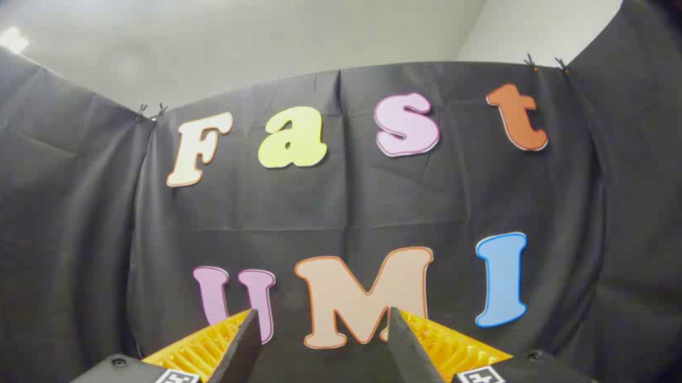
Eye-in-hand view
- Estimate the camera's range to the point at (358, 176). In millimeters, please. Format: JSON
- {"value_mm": 756}
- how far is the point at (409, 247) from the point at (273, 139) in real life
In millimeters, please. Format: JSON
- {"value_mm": 563}
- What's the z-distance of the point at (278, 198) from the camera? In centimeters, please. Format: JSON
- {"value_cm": 77.1}
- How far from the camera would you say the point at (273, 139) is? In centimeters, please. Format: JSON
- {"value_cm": 85.1}
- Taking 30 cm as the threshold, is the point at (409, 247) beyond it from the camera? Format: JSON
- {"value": true}
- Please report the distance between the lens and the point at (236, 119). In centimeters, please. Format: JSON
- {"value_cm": 92.3}
